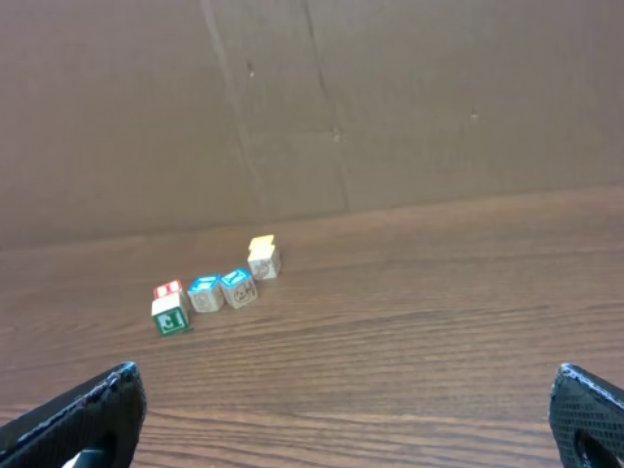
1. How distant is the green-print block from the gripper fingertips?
406 millimeters
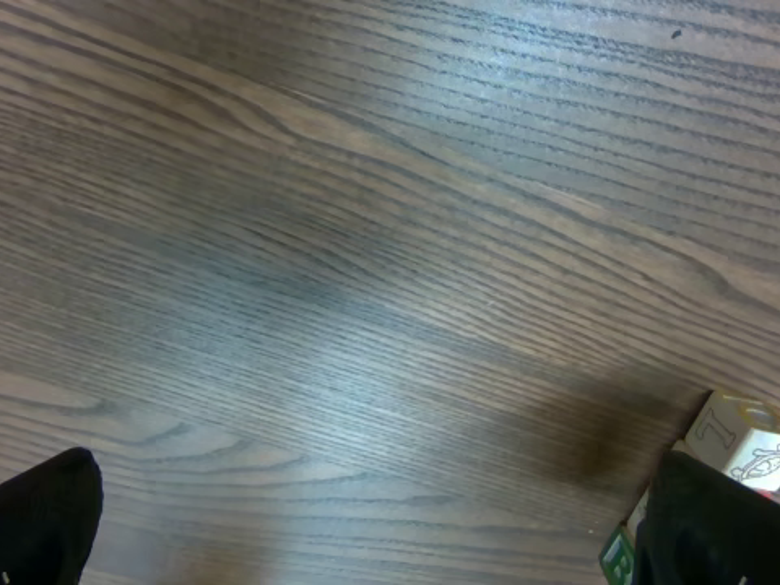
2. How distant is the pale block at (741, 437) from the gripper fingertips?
215 millimeters
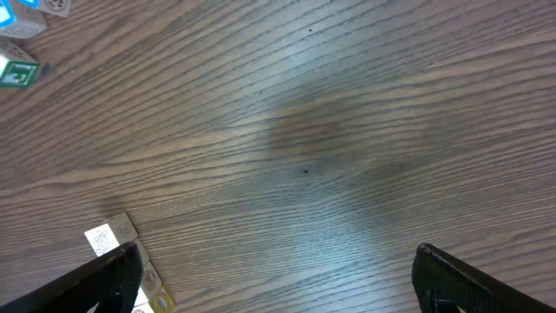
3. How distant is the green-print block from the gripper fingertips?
308 millimeters
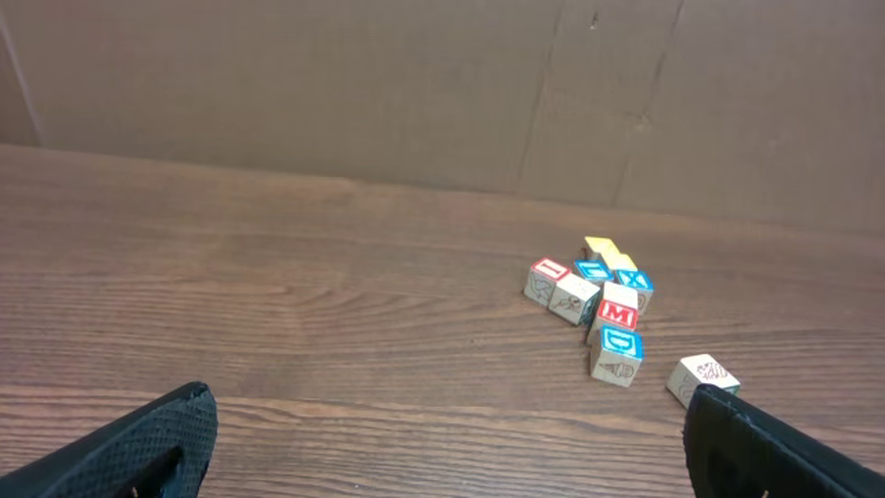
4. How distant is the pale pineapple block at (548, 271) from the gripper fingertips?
329 millimeters
